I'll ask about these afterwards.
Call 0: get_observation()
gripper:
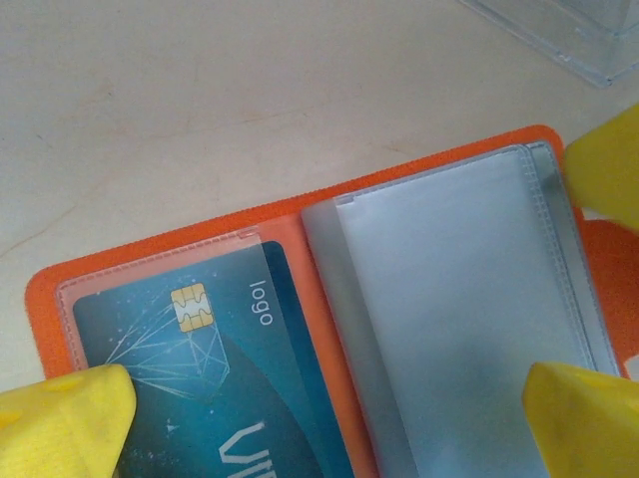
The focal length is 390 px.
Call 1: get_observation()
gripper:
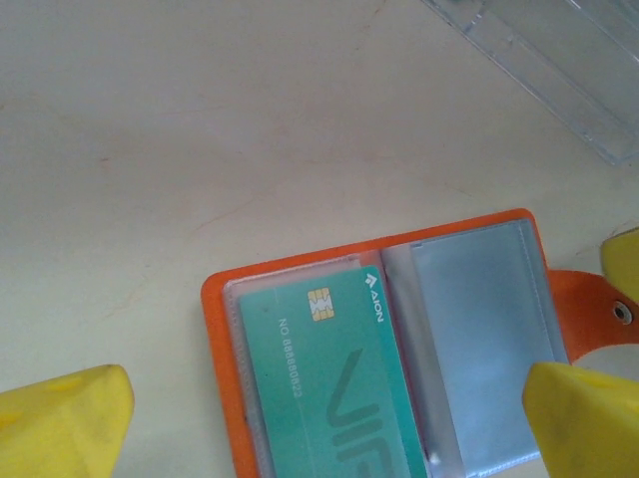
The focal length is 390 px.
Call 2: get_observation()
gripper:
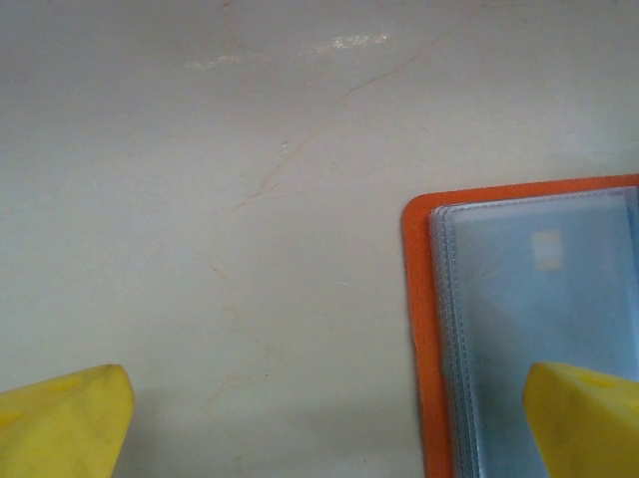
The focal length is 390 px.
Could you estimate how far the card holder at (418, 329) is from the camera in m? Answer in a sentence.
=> The estimated depth of the card holder at (418, 329) from the camera is 0.12 m.
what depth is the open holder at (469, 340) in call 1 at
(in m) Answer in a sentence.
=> The depth of the open holder at (469, 340) in call 1 is 0.16 m.
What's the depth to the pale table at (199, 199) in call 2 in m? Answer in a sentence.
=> The distance between the camera and the pale table at (199, 199) in call 2 comes out to 0.11 m.
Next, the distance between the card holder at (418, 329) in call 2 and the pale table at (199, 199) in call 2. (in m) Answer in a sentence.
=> The pale table at (199, 199) in call 2 lies at a distance from the card holder at (418, 329) in call 2 of about 0.07 m.
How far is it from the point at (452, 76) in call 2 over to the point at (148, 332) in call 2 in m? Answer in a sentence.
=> Going straight from the point at (452, 76) in call 2 to the point at (148, 332) in call 2 covers 0.12 m.
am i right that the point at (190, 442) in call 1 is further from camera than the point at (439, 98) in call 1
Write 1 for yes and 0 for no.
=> 0
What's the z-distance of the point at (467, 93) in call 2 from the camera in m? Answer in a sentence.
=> The camera depth at the point at (467, 93) in call 2 is 0.12 m.
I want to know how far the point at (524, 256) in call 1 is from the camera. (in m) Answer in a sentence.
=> Relative to the camera, the point at (524, 256) in call 1 sits at a depth of 0.17 m.
